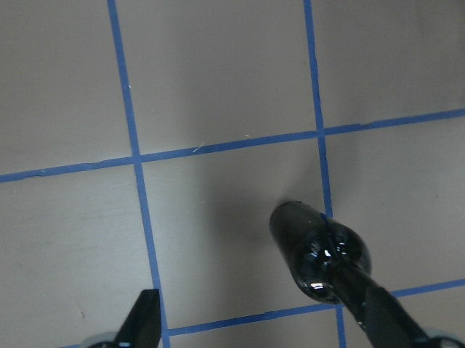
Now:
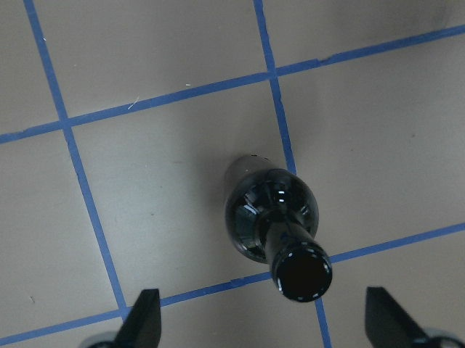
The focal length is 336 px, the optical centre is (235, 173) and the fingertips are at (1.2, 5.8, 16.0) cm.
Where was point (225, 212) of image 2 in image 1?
[286, 254]
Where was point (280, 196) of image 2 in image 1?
[342, 247]
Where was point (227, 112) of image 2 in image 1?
[278, 162]
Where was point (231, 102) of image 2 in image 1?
[282, 154]
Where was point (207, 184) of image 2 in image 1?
[254, 223]
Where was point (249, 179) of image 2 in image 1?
[313, 231]
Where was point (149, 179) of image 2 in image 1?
[203, 214]
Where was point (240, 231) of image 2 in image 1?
[305, 273]
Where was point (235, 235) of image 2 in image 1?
[299, 275]
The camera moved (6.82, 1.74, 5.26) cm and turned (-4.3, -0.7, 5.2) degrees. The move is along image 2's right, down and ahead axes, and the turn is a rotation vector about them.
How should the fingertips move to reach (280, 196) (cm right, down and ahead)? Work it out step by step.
Match in image 1: (342, 247)
Lens distortion: small
Without the rotation = (342, 247) rotated by (4.3, 0.7, -5.2) degrees = (350, 211)
Shift in x = 350 − 280 = 70 px
Pixels from centre = 350 − 235 = 115 px
Depth = (focal length × move right − pixels from centre × move ahead) / shift = (336 × 6.82 − 115 × 5.26) / 70 = (2291.52 − 604.9) / 70 = 1686.62 / 70 = 24.1 cm
Right of the camera = (x − centre x) × depth / focal length = (280 − 235) × 24.1 / 336 = 3.2 cm
Down from the camera = (y − centre y) × depth / focal length = (196 − 173) × 24.1 / 336 = 1.6 cm
Offset = (right, down, depth) − fingertips = (3.2, 1.6, 24.1) − (1.2, 5.8, 16.0) = (2.0, -4.2, 8.1) cm
Between the fingers? no
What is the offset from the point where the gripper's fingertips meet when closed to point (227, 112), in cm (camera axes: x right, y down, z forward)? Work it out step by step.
Match in image 1: (278, 162)
Lens distortion: small
Without the rotation = (278, 162) rotated by (4.3, 0.7, -5.2) degrees = (280, 133)
Shift in x = 280 − 227 = 53 px
Pixels from centre = 280 − 235 = 45 px
Depth = (focal length × move right − pixels from centre × move ahead) / shift = (336 × 6.82 − 45 × 5.26) / 53 = (2291.52 − 236.7) / 53 = 2054.82 / 53 = 38.8 cm
Right of the camera = (x − centre x) × depth / focal length = (227 − 235) × 38.8 / 336 = -0.9 cm
Down from the camera = (y − centre y) × depth / focal length = (112 − 173) × 38.8 / 336 = -7.0 cm
Offset = (right, down, depth) − fingertips = (-0.9, -7.0, 38.8) − (1.2, 5.8, 16.0) = (-2.1, -12.8, 22.8) cm
Between the fingers? no
